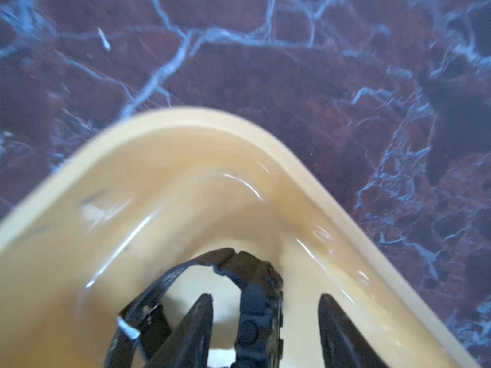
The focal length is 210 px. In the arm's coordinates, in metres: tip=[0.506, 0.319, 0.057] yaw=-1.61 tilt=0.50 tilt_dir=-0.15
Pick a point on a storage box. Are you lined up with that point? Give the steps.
Storage box: at (199, 127)
Spot straight below the gripper: (265, 303)
Gap right in the picture ≈ -0.025 m
Gap up in the picture ≈ 0.068 m
Picture right, in the arm's axes = (cos(yaw), sin(yaw)) = (cos(-1.61), sin(-1.61)) = (-0.039, -0.999)
Picture up, in the arm's axes = (-sin(yaw), cos(yaw)) = (0.999, -0.039)
Move = gap right × picture right + gap up × picture up = -0.025 × (-0.039, -0.999) + 0.068 × (0.999, -0.039) = (0.069, 0.022) m
Goal = tip + move = (0.506, 0.319) + (0.069, 0.022) = (0.575, 0.341) m
Distance to move = √(0.069² + 0.022²) = 0.072 m
Lined up (within 0.02 m)? 0.072 ≥ 0.02, so no
